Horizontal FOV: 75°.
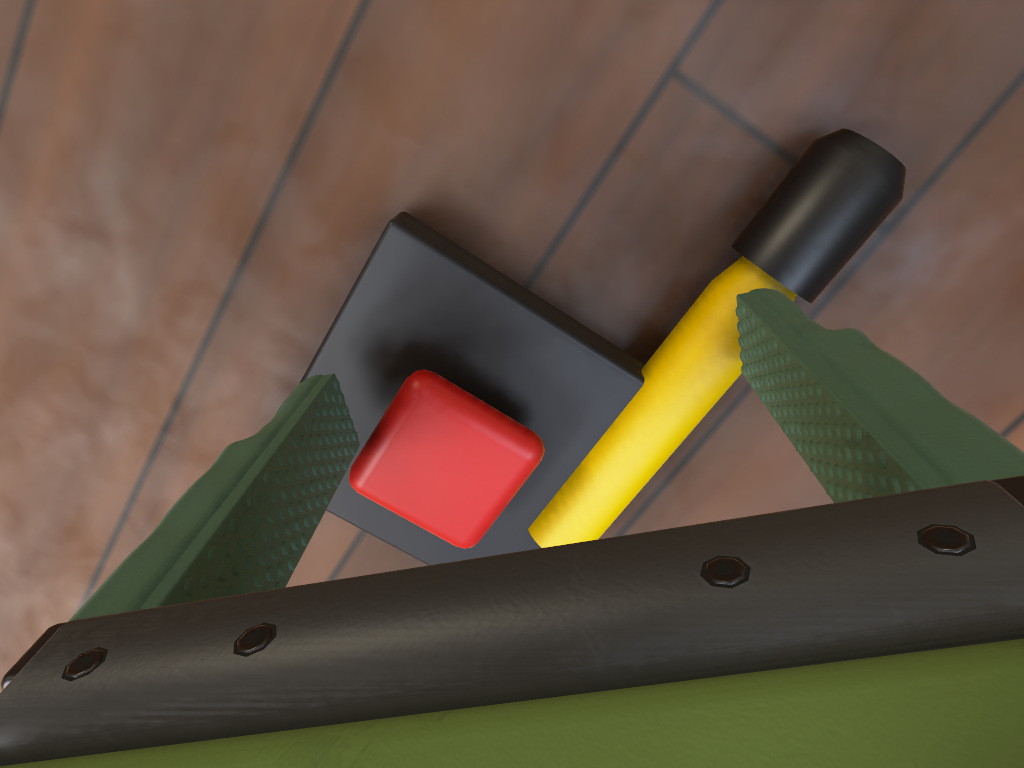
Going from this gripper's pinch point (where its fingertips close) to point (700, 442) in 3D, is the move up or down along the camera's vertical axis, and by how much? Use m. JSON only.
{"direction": "down", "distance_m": 0.023}

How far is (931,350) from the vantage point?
0.21 m

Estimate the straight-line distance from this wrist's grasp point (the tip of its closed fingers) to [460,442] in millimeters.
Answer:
29

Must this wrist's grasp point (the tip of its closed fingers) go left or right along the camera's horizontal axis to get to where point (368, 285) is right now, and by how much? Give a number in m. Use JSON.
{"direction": "left", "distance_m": 0.049}

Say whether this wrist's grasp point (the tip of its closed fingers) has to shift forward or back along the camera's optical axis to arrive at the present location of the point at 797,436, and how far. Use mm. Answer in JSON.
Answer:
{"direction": "back", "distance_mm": 44}

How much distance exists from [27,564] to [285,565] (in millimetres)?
198

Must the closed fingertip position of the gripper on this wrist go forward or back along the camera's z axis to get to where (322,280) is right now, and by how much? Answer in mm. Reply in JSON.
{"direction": "forward", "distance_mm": 27}

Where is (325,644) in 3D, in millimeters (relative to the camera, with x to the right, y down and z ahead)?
(-19, 27, 69)

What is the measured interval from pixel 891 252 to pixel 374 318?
0.16 meters

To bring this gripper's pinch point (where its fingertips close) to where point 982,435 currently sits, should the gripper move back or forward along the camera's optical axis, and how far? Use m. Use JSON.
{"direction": "back", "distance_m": 0.091}

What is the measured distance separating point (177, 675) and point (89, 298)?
192mm

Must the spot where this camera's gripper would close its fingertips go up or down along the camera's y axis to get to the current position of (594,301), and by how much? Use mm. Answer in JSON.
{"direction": "up", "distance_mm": 23}

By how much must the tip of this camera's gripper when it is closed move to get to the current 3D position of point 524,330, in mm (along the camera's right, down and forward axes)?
(-3, -13, 11)

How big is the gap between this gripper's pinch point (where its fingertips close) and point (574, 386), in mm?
22

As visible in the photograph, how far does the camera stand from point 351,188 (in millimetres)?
201

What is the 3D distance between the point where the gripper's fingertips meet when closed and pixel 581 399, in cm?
2.5

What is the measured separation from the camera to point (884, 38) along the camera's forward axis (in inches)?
6.97

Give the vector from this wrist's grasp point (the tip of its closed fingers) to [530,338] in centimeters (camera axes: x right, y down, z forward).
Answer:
(-0.1, -1.1, 1.2)

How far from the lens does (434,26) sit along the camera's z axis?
0.597 feet

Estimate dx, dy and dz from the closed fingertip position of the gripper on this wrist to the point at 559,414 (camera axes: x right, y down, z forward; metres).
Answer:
(0.008, 0.012, 0.021)
